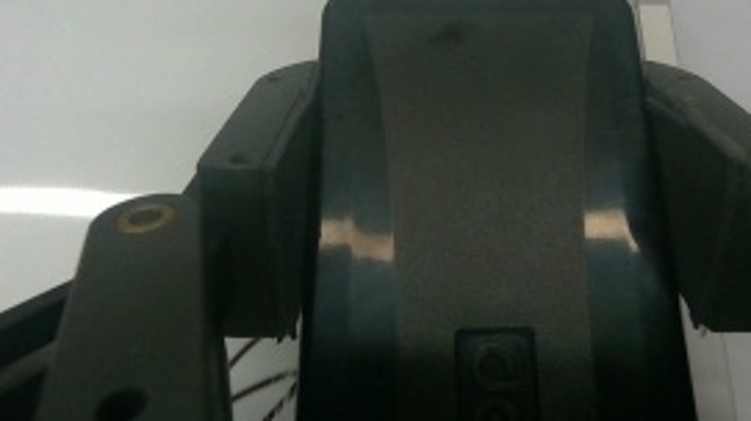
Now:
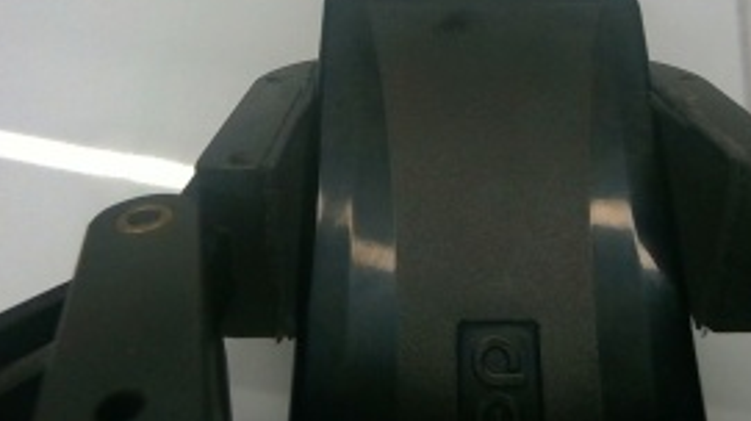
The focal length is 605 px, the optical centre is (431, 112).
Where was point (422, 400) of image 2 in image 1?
moved
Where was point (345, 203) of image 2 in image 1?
moved
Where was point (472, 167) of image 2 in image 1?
moved
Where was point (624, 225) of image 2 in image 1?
moved
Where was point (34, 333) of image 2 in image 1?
on the gripper
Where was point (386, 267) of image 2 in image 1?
moved
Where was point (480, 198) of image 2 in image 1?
moved
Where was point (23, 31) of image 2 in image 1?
out of view
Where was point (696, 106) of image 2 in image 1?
on the gripper
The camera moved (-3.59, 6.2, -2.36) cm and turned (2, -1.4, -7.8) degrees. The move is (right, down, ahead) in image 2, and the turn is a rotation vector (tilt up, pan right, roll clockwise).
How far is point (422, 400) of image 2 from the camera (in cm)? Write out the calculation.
Match in image 1: it moved, so can't triangulate
Depth by eye ~ 6.8 cm
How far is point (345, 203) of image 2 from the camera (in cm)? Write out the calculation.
Match in image 1: it moved, so can't triangulate
Depth by eye ~ 8.0 cm
